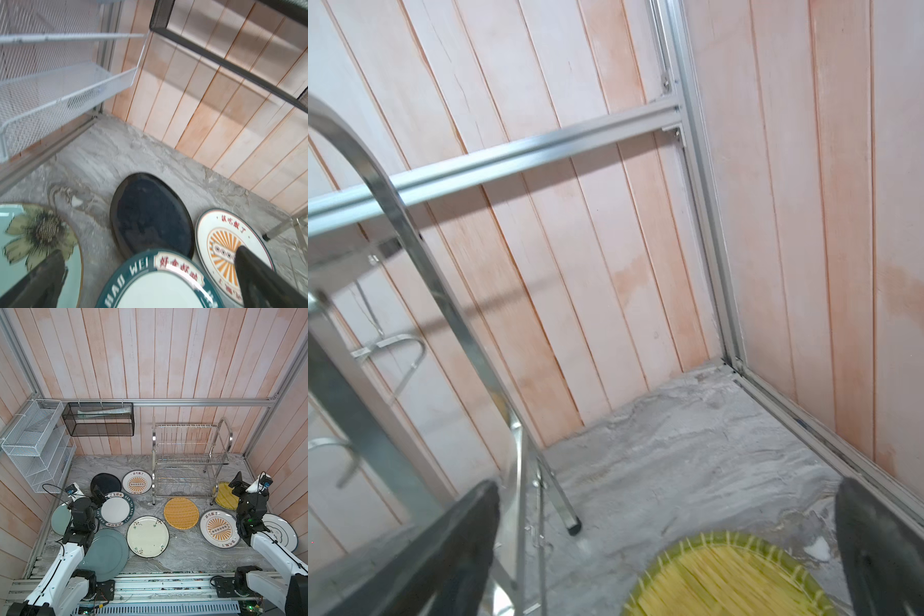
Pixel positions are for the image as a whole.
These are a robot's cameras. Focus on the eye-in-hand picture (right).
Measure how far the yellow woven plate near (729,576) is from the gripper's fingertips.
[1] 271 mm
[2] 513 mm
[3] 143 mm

1

